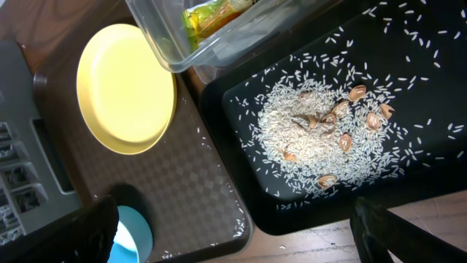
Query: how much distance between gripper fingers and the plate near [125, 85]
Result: approx. 32.4 cm
